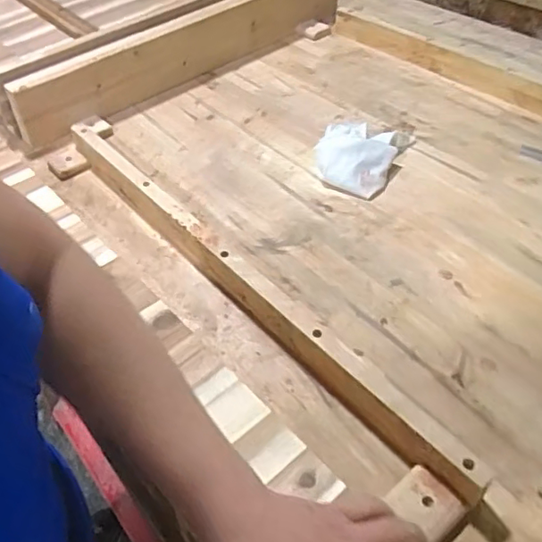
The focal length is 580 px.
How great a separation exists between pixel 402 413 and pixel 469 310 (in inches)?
7.78

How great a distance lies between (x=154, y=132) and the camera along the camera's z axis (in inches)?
35.61

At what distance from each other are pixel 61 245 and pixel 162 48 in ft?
2.349

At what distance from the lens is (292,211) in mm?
773

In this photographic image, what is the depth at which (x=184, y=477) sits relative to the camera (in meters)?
0.349

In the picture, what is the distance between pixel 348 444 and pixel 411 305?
0.612 feet

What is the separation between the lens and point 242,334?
25.25 inches

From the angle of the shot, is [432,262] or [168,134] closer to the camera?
[432,262]

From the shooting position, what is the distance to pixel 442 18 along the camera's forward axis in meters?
1.150

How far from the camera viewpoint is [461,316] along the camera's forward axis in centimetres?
66.8

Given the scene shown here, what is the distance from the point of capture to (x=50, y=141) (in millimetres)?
884

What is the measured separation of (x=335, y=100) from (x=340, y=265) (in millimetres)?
372

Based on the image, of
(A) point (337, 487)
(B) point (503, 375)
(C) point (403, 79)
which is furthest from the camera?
(C) point (403, 79)

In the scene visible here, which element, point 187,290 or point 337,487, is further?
point 187,290

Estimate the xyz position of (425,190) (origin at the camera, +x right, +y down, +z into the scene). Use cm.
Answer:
(20.5, -11.0, 80.0)

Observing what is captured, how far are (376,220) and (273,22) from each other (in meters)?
0.519

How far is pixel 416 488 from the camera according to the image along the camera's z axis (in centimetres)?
52.1

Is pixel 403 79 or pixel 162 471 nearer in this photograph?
pixel 162 471

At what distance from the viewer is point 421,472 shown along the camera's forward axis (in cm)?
52.9

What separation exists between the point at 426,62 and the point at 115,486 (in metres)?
1.071

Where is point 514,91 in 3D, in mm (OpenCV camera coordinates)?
(380, -284, 936)

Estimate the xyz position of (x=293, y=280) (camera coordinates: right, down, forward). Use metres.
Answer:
(0.025, 0.010, 0.693)

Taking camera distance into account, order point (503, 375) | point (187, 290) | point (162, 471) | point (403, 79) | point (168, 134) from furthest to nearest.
1. point (403, 79)
2. point (168, 134)
3. point (187, 290)
4. point (503, 375)
5. point (162, 471)
